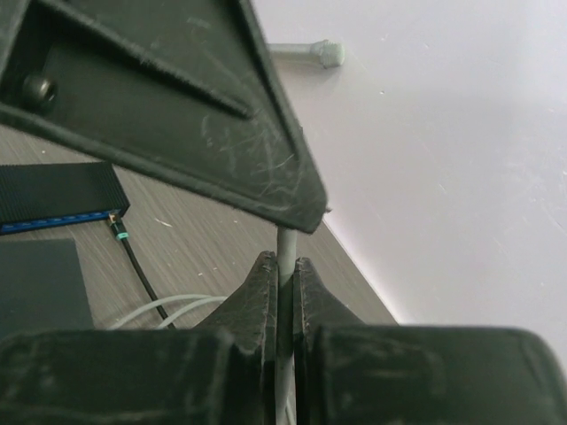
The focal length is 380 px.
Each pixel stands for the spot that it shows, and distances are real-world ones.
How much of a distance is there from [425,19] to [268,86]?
0.62 meters

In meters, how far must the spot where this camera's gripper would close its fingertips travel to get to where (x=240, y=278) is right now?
0.41

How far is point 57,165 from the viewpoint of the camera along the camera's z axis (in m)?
0.43

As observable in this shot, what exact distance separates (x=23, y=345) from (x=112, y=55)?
0.230 ft

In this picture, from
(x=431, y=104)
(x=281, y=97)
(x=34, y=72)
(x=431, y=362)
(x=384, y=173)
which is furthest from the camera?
(x=384, y=173)

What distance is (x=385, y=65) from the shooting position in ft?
2.14

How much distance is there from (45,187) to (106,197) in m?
0.06

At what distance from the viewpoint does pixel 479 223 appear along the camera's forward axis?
0.64m

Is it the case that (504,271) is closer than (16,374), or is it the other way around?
(16,374)

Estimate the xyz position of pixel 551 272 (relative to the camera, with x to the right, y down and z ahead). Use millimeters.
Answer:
(435, 97, 602)

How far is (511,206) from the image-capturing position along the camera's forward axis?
0.61m

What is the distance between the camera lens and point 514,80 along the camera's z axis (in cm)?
56.3

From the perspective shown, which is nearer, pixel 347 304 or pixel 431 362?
pixel 431 362

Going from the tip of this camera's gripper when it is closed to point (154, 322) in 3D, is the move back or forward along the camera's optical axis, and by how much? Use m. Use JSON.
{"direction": "forward", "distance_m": 0.277}

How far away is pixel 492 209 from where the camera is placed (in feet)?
2.05

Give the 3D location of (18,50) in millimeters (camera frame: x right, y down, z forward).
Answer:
(-48, -29, 71)

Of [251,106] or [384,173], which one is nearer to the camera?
[251,106]

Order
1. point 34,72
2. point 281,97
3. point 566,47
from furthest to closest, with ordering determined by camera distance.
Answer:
point 566,47
point 281,97
point 34,72

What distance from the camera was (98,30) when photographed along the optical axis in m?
0.08

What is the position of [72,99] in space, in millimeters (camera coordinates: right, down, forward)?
(-46, -25, 84)

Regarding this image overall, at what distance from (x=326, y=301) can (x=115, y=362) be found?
67mm

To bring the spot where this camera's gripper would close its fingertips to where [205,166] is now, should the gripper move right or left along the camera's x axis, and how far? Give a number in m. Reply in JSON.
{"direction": "left", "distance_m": 0.021}

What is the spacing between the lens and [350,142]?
2.358 ft

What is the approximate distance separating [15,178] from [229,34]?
38.7 cm

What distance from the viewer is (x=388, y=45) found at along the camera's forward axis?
64.0cm

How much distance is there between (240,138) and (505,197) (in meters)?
0.63

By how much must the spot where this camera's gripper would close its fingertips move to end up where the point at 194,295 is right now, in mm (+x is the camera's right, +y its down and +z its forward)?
(-111, 83, 327)
